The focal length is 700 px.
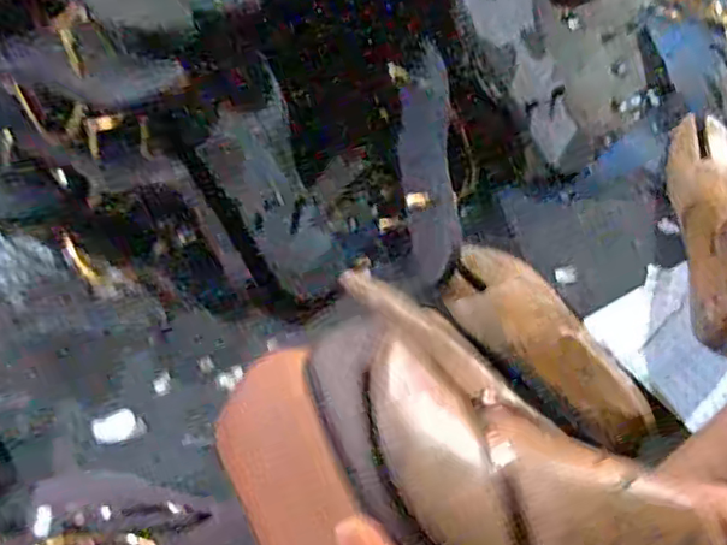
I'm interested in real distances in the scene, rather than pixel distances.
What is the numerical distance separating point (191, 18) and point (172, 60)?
3.8 centimetres

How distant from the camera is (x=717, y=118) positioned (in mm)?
654

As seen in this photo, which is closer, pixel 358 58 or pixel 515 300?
pixel 515 300

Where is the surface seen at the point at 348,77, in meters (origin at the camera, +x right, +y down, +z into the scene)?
(-0.006, -0.175, 0.687)

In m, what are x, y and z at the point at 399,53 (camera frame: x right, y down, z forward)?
(0.040, -0.198, 0.681)

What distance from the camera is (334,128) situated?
69.6 centimetres

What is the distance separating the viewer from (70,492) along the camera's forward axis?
2.169 feet

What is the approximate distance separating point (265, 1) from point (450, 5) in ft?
0.531

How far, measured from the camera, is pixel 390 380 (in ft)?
0.959

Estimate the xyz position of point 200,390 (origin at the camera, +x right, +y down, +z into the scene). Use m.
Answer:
(-0.145, 0.114, 0.685)

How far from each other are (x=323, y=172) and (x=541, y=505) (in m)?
0.491

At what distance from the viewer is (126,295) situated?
29.23 inches

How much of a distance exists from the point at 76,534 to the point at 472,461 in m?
0.468

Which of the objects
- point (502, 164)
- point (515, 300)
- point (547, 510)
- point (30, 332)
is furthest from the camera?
point (30, 332)

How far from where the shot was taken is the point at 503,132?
0.681m

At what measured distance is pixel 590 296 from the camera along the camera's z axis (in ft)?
2.086

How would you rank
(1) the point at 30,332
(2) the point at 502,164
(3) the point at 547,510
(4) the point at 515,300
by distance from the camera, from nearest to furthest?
(3) the point at 547,510 < (4) the point at 515,300 < (2) the point at 502,164 < (1) the point at 30,332

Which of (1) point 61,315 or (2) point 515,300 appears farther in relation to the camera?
(1) point 61,315

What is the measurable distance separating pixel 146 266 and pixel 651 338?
0.482m

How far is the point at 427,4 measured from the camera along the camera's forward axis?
0.673 m

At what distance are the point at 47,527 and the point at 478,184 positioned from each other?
0.488 metres

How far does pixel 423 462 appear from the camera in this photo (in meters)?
0.272
